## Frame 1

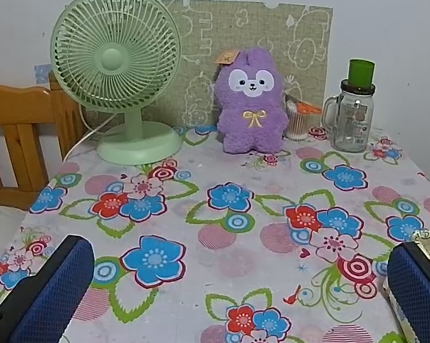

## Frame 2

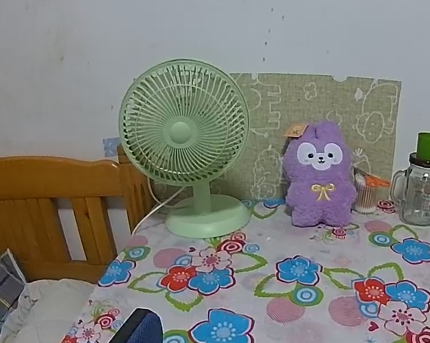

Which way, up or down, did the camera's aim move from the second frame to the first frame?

down

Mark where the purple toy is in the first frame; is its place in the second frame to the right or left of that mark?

right

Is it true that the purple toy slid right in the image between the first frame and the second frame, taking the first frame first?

yes

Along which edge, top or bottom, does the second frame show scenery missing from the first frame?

top

